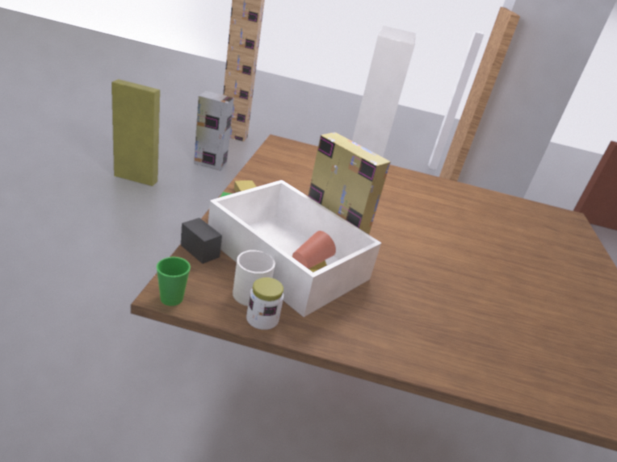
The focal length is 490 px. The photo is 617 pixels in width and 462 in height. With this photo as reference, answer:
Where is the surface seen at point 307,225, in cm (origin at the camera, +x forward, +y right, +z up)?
(142.1, -0.3, 1.7)

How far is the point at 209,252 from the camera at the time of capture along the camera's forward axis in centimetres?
124.3

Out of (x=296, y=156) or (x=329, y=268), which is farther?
(x=296, y=156)

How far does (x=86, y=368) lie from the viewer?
1.81 meters

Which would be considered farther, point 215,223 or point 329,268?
point 215,223

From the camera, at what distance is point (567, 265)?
5.209 feet

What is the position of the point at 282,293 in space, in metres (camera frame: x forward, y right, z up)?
(1.060, -0.057, -0.136)

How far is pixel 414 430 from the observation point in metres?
1.85

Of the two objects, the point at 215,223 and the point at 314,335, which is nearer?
the point at 314,335

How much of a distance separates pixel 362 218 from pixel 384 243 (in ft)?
0.74

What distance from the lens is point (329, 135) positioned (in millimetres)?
1330

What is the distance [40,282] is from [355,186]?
1589 mm

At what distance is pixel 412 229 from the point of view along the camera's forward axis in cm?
160.1

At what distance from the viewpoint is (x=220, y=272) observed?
1.23 m

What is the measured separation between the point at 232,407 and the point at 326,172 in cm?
97.6

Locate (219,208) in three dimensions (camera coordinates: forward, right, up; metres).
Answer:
(1.264, -0.231, 0.059)

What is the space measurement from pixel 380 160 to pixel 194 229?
50.9 cm

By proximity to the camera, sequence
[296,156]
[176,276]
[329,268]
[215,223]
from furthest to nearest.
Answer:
[296,156] → [215,223] → [329,268] → [176,276]

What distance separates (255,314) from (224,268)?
0.22m

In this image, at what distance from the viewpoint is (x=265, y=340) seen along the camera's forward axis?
1062 millimetres

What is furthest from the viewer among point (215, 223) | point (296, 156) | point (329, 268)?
point (296, 156)

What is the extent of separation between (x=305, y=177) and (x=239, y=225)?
0.61 m

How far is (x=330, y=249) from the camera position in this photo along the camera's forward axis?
123.8 cm
